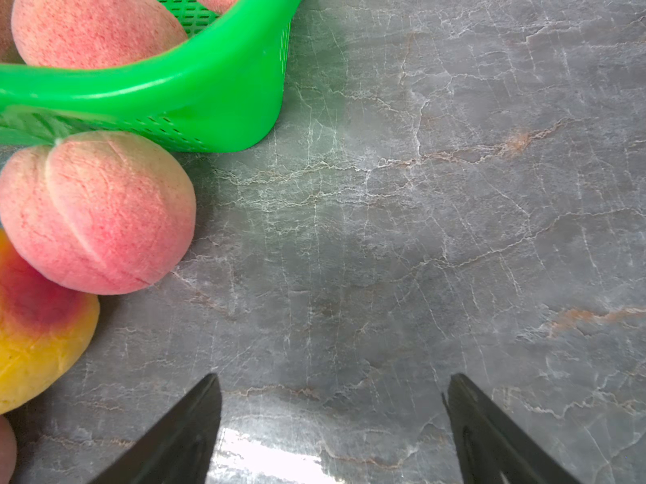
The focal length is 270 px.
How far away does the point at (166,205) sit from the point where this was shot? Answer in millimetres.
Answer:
129 millimetres.
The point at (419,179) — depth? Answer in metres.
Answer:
0.168 metres.
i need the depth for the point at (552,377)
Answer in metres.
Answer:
0.140 metres.
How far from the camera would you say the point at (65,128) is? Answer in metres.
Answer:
0.123 metres.
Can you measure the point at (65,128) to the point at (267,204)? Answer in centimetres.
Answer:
9.8 centimetres.
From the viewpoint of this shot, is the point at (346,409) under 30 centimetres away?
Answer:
Yes.
